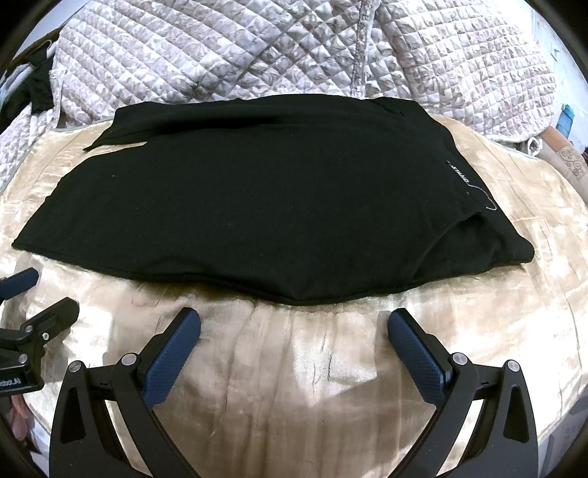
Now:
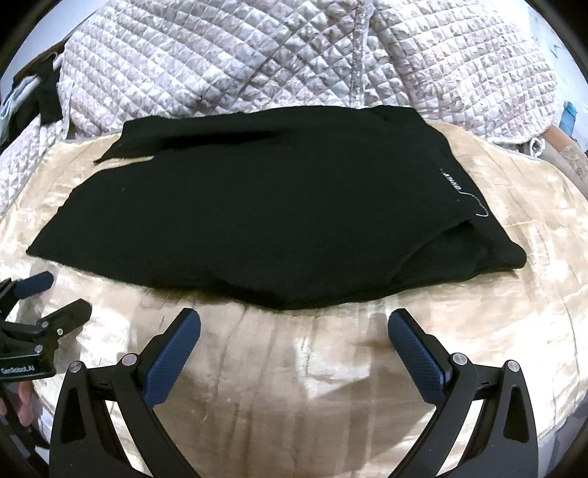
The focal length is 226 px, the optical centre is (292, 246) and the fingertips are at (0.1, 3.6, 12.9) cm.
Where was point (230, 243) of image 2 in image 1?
[233, 233]
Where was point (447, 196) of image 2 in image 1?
[456, 189]
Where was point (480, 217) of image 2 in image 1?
[490, 210]
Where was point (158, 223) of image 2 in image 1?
[152, 211]
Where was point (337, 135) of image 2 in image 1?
[343, 123]
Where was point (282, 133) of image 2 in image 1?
[283, 120]
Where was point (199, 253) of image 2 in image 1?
[198, 245]
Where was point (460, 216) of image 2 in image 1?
[471, 208]
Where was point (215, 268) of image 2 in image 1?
[217, 263]
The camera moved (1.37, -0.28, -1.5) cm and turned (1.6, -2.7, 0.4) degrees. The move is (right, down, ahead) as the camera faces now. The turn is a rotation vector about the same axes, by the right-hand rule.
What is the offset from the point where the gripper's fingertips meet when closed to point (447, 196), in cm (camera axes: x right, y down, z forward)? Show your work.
Same point in image 1: (456, 189)
Lens distortion: too large to triangulate
Estimated depth ≈ 16.4 cm
Right of the camera ≈ 14.0 cm
Down from the camera ≈ -4.5 cm
From the fingertips = (right, down, depth) - fingertips = (14.0, -4.5, 16.4) - (0.1, 3.6, 12.9) = (13.9, -8.1, 3.5) cm
Would the fingertips close on that exact spot? no
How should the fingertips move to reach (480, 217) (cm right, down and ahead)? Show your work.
Same point in image 1: (490, 210)
Lens distortion: too large to triangulate
Estimated depth ≈ 14.3 cm
Right of the camera ≈ 16.3 cm
Down from the camera ≈ -2.5 cm
From the fingertips = (right, down, depth) - fingertips = (16.3, -2.5, 14.3) - (0.1, 3.6, 12.9) = (16.2, -6.1, 1.4) cm
Would the fingertips close on that exact spot? no
